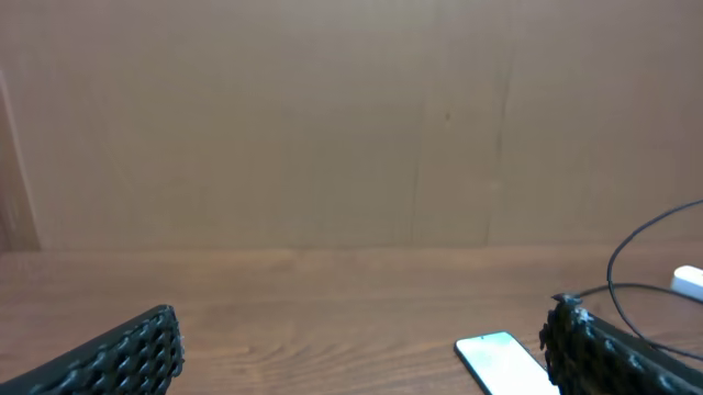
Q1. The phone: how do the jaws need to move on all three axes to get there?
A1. Right by 0.162 meters, then down by 0.253 meters, then forward by 0.179 meters.

